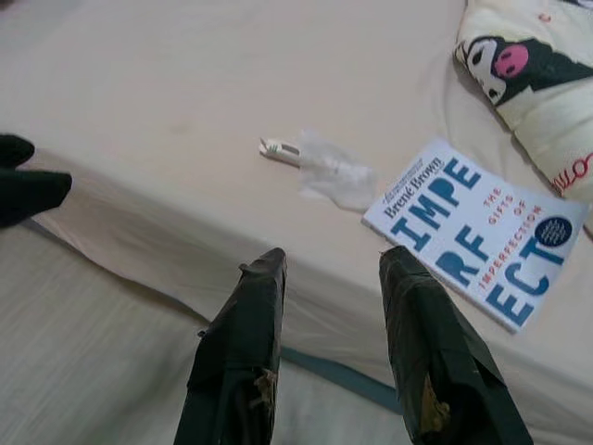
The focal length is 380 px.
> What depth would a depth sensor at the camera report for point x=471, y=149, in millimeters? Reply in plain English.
The scene depth at point x=471, y=149 is 521 mm.
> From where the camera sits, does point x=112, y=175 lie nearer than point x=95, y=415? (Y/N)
Y.
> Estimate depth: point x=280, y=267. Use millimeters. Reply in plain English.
The camera sees point x=280, y=267 at a depth of 94 mm.
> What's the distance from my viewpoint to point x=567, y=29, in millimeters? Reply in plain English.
Point x=567, y=29 is at a depth of 602 mm.
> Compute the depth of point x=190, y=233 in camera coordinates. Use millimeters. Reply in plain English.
The camera's distance to point x=190, y=233 comes out to 488 mm.
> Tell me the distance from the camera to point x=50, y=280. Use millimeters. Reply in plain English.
From the lens, point x=50, y=280 is about 894 mm away.
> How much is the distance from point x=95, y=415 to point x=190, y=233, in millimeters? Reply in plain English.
The 3D distance between point x=95, y=415 and point x=190, y=233 comes to 540 mm.
